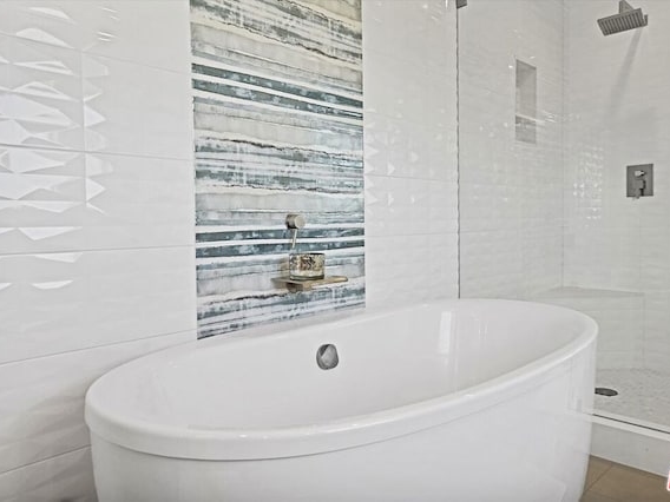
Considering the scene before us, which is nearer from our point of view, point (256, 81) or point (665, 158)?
point (256, 81)

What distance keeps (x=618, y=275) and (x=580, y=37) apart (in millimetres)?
1202

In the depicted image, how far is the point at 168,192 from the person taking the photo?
1.72 m

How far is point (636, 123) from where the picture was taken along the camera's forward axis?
8.91 feet

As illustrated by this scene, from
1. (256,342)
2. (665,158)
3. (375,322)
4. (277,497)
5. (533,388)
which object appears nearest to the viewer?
(277,497)

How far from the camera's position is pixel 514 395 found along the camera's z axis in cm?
131

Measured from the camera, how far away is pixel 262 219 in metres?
2.02

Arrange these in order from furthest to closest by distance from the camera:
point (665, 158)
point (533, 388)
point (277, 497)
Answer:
point (665, 158)
point (533, 388)
point (277, 497)

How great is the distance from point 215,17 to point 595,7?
1.96 metres

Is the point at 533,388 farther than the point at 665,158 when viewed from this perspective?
No

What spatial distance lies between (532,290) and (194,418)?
6.19 ft

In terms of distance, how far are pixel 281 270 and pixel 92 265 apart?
0.71 metres

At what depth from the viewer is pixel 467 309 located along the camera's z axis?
2415 millimetres

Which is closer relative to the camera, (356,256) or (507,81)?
(356,256)

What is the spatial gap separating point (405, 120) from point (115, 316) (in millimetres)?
1562

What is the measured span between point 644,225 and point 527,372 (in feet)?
5.57

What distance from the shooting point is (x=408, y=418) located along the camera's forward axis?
1104mm

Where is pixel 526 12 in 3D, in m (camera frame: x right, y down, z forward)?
(0.99, -1.23, 2.94)

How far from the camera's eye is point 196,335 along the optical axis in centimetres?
182

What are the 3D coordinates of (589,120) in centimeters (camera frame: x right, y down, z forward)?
(128, -65, 285)

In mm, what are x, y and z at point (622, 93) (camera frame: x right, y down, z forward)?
(1404, -769, 2776)

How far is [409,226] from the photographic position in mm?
2624

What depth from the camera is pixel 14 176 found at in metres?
1.40
